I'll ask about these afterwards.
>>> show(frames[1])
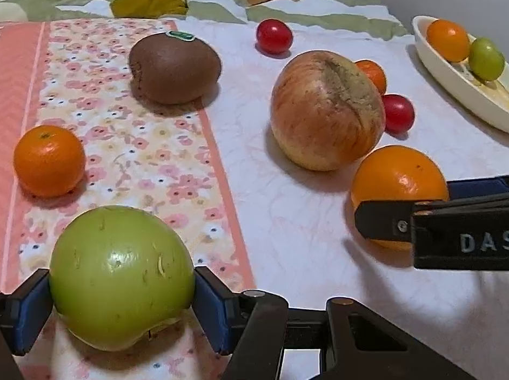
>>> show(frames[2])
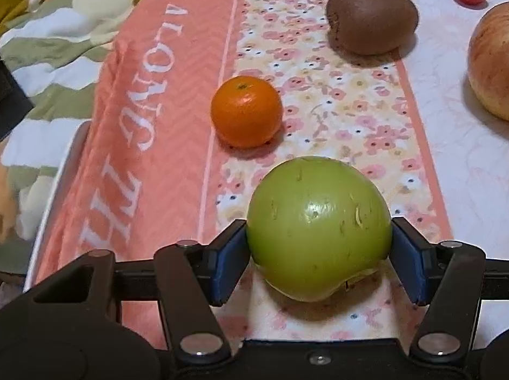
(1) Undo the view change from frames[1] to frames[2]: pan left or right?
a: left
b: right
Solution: b
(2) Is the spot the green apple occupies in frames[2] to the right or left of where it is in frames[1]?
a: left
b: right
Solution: b
